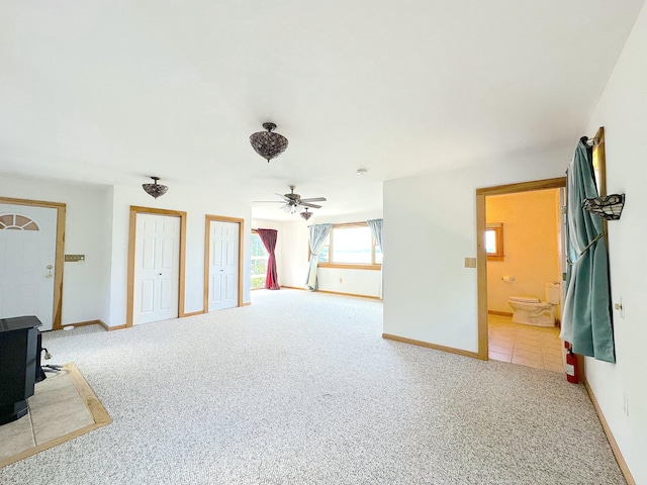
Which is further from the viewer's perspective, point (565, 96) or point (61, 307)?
point (61, 307)

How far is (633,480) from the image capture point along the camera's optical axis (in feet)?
4.59

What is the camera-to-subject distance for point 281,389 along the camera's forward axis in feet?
8.05

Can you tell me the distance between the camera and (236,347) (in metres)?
3.56

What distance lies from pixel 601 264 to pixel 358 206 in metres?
4.83

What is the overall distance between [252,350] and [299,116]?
107 inches

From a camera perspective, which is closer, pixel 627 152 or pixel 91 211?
pixel 627 152

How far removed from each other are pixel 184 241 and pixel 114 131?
2.87m

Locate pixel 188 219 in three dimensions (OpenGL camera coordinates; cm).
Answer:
(-246, 42, -512)

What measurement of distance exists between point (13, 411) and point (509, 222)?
22.6ft

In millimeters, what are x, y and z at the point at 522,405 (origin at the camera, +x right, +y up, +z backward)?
(1554, -1277, -2193)

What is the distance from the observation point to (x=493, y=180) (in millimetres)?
3176

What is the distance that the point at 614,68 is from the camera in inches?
62.1

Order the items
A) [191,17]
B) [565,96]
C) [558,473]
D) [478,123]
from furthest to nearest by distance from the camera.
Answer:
[478,123] → [565,96] → [558,473] → [191,17]

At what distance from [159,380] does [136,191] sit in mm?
3182

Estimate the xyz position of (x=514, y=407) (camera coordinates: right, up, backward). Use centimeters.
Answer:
(147, -128, -216)

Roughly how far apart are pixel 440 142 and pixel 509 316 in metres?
4.27

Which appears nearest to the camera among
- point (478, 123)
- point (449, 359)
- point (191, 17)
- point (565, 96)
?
point (191, 17)

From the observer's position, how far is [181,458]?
1641 millimetres

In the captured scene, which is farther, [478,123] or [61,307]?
[61,307]

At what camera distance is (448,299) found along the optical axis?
3.39 metres

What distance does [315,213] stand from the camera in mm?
7773

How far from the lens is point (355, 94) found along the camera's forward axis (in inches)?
73.2
